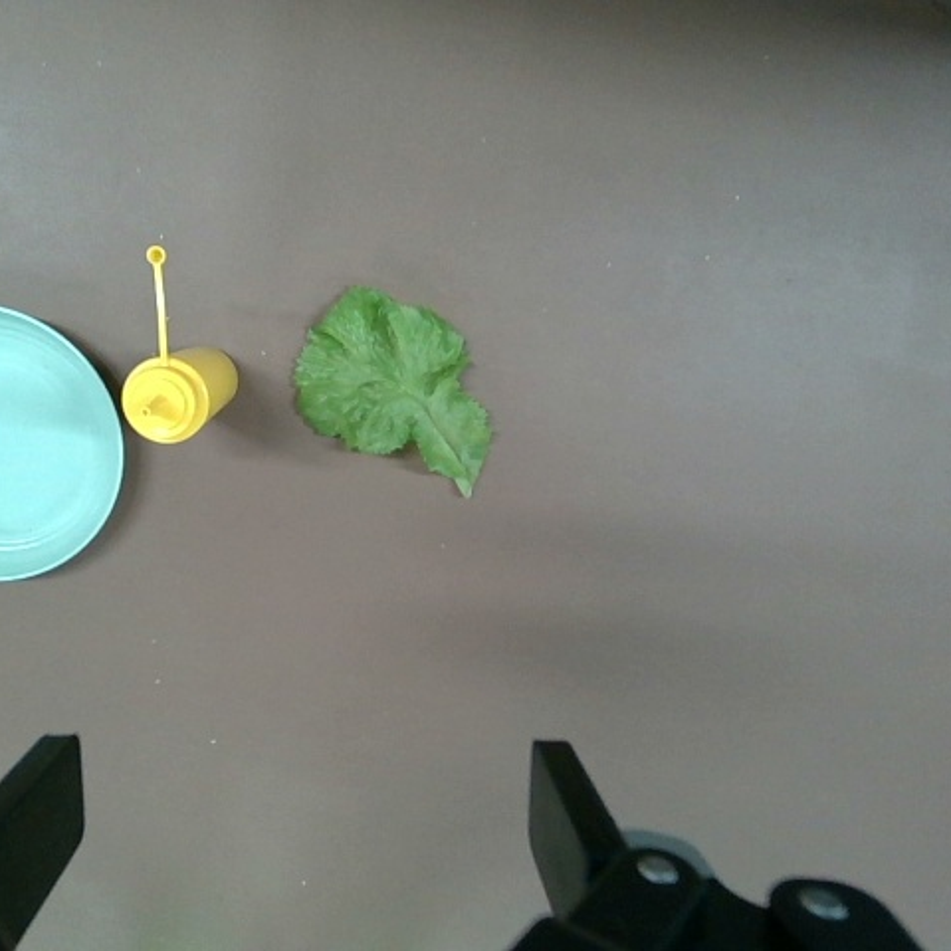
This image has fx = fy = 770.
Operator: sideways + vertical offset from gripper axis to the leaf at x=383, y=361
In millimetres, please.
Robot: The in-plane displacement from the gripper axis to the leaf at x=383, y=361 amounts to 28 millimetres right and 97 millimetres up.
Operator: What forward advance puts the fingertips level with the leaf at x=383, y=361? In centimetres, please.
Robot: About 37.8 centimetres along the axis.
